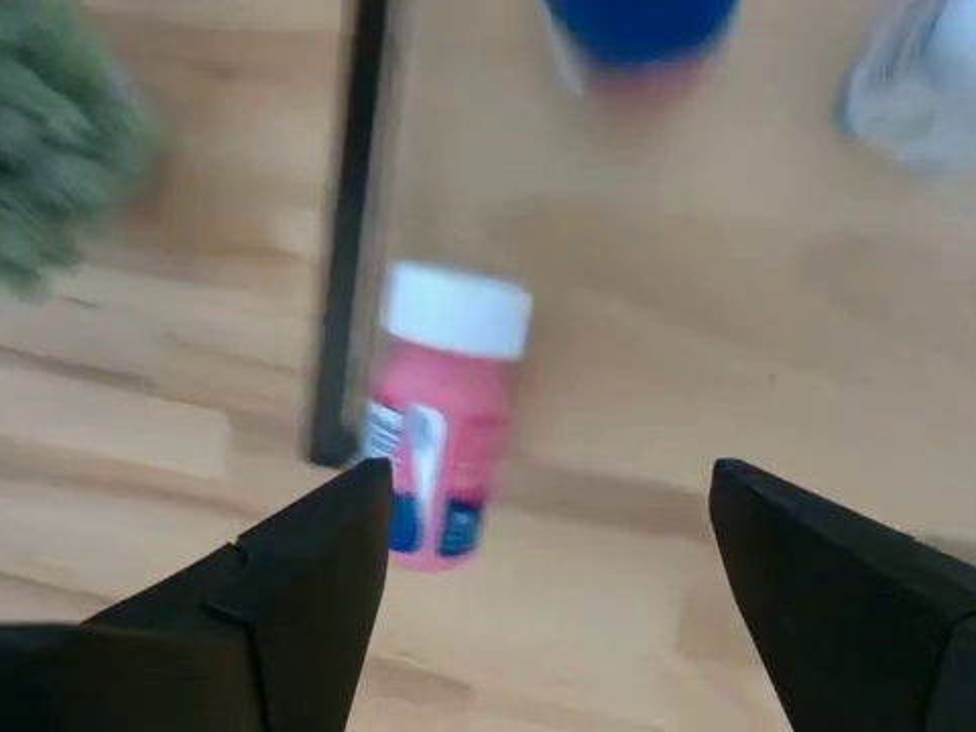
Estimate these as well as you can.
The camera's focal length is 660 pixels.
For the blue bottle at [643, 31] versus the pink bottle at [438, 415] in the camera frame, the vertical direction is up.
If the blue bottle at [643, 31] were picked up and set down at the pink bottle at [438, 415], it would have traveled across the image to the left.
